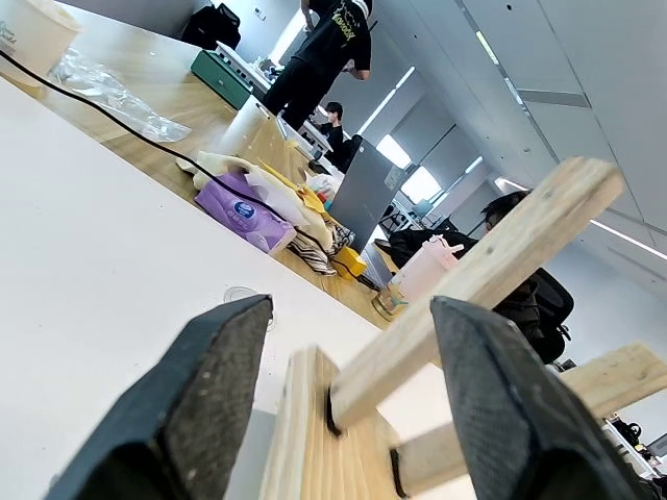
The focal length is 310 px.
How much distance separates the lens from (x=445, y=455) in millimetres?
176

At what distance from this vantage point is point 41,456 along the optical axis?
127 mm

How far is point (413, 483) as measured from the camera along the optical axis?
0.186 m

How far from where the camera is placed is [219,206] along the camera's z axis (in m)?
0.414

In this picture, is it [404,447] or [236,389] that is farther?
[404,447]

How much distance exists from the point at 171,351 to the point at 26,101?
368 millimetres

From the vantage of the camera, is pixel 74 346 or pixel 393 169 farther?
pixel 393 169

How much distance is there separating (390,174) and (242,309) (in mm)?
736

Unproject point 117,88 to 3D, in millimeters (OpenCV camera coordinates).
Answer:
(-318, -262, 443)

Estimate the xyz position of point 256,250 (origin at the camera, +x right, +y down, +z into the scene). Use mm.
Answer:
(-106, -29, 384)

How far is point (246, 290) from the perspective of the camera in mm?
310

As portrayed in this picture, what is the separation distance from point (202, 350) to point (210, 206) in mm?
392

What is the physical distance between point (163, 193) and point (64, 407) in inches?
9.52

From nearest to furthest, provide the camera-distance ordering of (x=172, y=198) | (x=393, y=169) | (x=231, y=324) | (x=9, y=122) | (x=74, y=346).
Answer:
1. (x=231, y=324)
2. (x=74, y=346)
3. (x=9, y=122)
4. (x=172, y=198)
5. (x=393, y=169)

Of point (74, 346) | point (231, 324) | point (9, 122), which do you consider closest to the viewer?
point (231, 324)

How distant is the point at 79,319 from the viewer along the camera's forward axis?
0.180 m

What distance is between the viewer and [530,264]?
12.6 centimetres

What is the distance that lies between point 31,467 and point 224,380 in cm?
12.7

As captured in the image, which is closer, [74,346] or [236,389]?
[236,389]

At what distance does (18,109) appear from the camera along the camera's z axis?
26.0cm

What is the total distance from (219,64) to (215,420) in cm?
108.8

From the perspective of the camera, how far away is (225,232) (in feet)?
1.176

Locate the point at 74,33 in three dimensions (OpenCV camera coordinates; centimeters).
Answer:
(-29.8, -26.7, 34.3)
